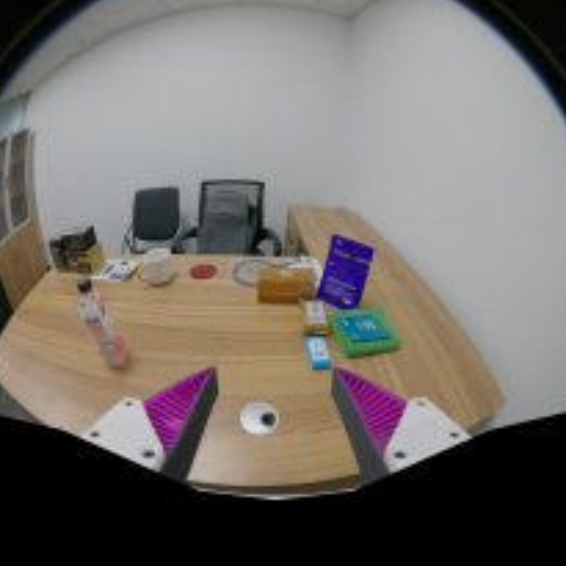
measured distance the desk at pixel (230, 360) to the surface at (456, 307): 768 mm
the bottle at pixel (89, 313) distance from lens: 320 mm
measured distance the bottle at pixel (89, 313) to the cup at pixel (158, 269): 334 mm
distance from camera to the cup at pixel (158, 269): 640 mm
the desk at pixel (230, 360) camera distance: 483 mm
